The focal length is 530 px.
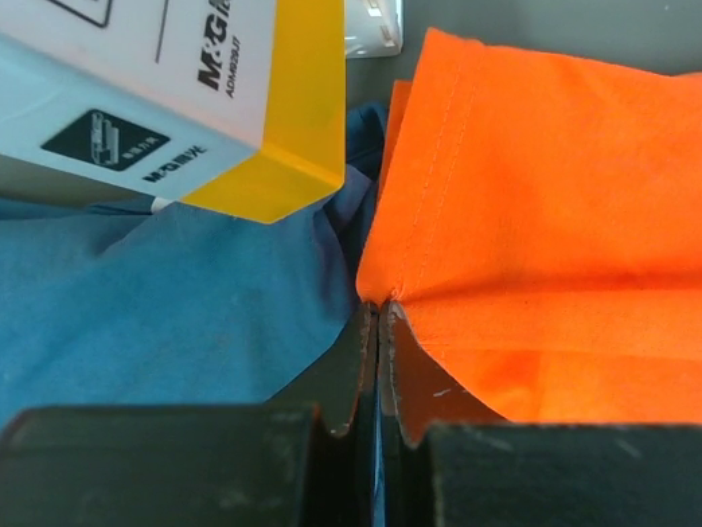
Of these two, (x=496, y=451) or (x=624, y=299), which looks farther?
(x=624, y=299)

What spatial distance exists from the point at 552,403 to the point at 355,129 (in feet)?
0.369

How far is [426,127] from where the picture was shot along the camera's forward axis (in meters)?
0.166

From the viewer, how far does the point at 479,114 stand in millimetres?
167

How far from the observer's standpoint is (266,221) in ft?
0.328

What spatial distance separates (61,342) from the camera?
195 millimetres

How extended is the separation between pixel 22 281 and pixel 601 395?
191 mm

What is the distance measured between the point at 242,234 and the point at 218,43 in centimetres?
10.3

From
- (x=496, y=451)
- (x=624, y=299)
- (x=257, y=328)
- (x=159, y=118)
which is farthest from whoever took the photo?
(x=257, y=328)

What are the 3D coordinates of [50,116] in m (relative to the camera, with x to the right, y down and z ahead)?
(-0.033, -0.016, 0.058)

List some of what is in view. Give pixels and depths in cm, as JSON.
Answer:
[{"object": "pinched orange cloth", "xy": [570, 207], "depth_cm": 16.5}]

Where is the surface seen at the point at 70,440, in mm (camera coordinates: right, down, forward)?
(-18, 11, 34)

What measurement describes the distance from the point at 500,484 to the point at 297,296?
0.452 ft

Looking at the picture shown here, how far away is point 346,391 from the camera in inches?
3.34

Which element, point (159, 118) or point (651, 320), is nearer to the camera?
point (159, 118)

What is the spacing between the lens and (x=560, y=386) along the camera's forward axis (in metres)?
0.166

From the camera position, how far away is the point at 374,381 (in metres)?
0.091

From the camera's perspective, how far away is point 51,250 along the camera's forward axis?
0.550 feet
